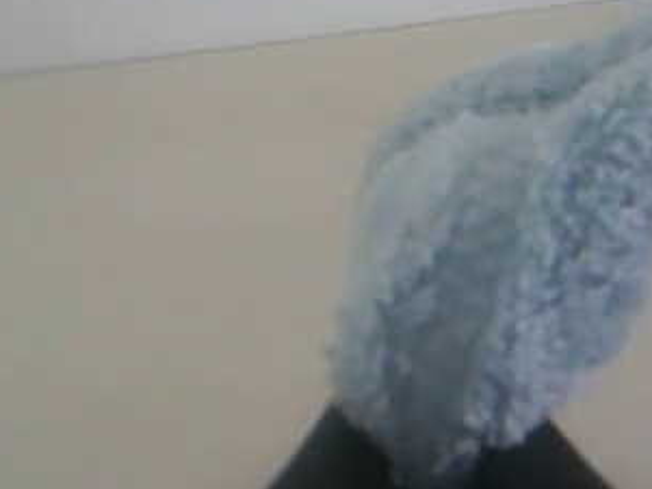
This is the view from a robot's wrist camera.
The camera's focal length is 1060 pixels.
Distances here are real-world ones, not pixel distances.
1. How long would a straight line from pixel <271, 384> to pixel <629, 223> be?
approx 45.0 cm
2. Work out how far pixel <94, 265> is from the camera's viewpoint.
Around 62.1 cm.
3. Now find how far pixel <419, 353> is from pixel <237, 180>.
It comes to 55.7 cm.
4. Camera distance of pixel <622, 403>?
It's about 48.8 cm away.
